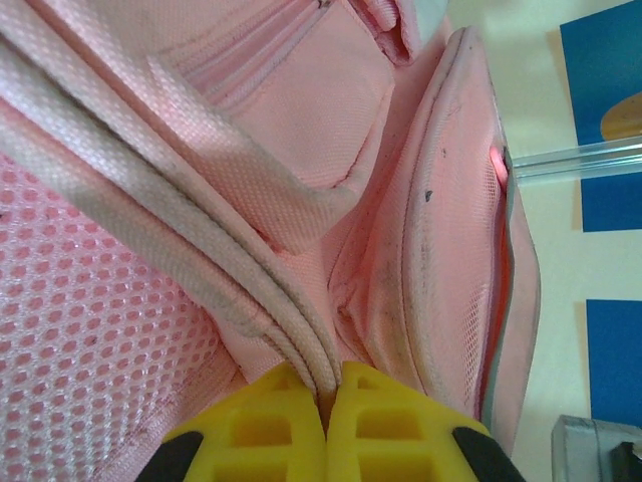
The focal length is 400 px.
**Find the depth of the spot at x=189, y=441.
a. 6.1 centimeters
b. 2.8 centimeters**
a

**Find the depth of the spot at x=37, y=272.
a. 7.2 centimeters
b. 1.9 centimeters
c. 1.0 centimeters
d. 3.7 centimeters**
a

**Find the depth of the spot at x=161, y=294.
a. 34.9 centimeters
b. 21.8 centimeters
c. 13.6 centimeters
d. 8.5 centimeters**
d

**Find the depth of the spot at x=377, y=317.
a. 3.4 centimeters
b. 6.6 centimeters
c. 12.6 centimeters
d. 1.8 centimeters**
c

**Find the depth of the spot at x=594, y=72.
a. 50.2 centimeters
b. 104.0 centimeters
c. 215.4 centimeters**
a

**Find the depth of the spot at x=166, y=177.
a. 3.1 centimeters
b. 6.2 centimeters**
b

